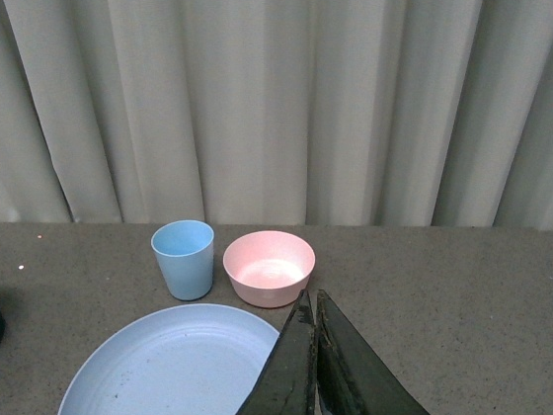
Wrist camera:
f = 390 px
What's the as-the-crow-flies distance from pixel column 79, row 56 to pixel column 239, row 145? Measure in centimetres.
~24.9 centimetres

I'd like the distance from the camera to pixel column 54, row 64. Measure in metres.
~0.511 metres

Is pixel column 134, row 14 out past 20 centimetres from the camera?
yes

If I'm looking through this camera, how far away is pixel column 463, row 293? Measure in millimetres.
~517 millimetres

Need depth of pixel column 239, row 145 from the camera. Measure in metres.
~0.593 metres

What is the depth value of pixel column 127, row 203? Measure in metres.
~0.661 metres

